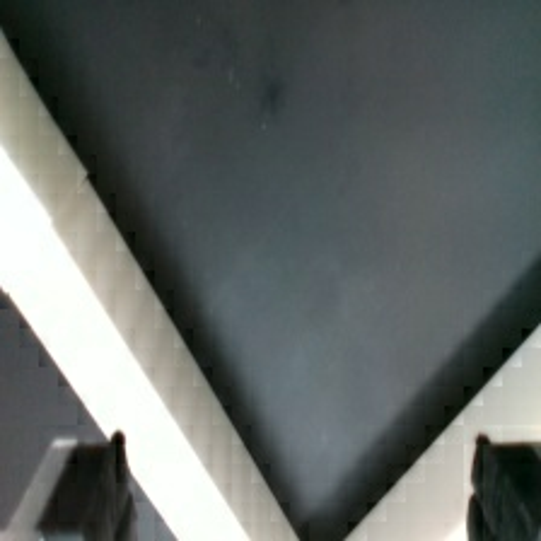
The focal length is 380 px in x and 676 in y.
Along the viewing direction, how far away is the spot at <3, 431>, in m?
Approximately 0.165 meters
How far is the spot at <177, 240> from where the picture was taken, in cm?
Approximately 15.1 centimeters
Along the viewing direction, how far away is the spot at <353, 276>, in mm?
Approximately 161 millimeters
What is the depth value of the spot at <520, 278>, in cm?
Approximately 16.7 centimeters
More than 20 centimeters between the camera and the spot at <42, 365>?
No
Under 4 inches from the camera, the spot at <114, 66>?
No
